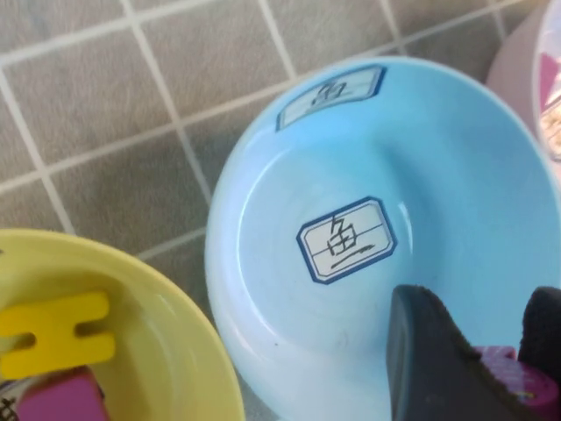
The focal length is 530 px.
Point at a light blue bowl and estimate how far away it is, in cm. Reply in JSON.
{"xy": [438, 175], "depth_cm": 20.7}
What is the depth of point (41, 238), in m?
0.140
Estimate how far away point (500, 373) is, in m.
0.110
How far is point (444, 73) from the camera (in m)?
0.170
